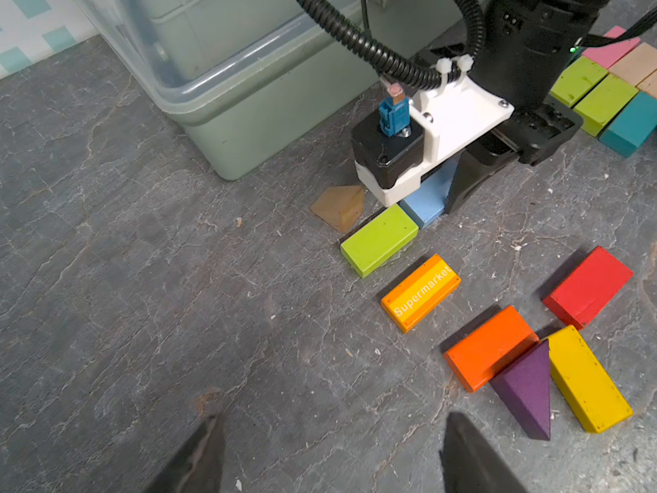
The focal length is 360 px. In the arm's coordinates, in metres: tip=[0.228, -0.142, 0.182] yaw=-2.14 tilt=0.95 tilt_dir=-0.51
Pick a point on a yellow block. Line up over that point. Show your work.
Yellow block: at (589, 377)
Spot straight below the gripper: (354, 437)
Offset right in the image ≈ 0.158 m
Offset up in the image ≈ 0.033 m
Image right, in the arm's axes = (cos(yaw), sin(yaw)) = (cos(-2.14), sin(-2.14)) = (-0.539, -0.842)
Image up, in the arm's axes = (-sin(yaw), cos(yaw)) = (0.842, -0.539)
Move = offset right × image right + offset up × image up = 0.158 × (-0.539, -0.842) + 0.033 × (0.842, -0.539) = (-0.057, -0.151) m
Target = tip + move = (0.228, -0.142) + (-0.057, -0.151) = (0.171, -0.293) m
Distance to move = √((-0.057)² + (-0.151)²) = 0.161 m
Lined up to begin with (within 0.02 m)? 0.161 ≥ 0.02, so no
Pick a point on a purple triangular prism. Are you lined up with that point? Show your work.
Purple triangular prism: at (528, 392)
Spot straight below the gripper: (354, 437)
Offset right in the image ≈ 0.112 m
Offset up in the image ≈ 0.023 m
Image right, in the arm's axes = (cos(yaw), sin(yaw)) = (cos(-2.14), sin(-2.14)) = (-0.539, -0.842)
Image up, in the arm's axes = (-sin(yaw), cos(yaw)) = (0.842, -0.539)
Move = offset right × image right + offset up × image up = 0.112 × (-0.539, -0.842) + 0.023 × (0.842, -0.539) = (-0.041, -0.107) m
Target = tip + move = (0.228, -0.142) + (-0.041, -0.107) = (0.187, -0.249) m
Distance to move = √((-0.041)² + (-0.107)²) = 0.115 m
Lined up (within 0.02 m)? 0.115 ≥ 0.02, so no
